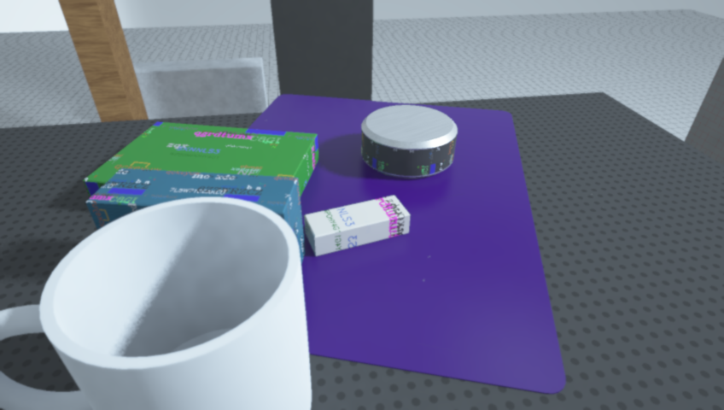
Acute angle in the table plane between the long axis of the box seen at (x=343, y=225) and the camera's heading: 68°
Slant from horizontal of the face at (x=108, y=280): 90°
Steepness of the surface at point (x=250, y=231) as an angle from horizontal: 90°
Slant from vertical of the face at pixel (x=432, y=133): 90°
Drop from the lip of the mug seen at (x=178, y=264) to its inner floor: 3 inches
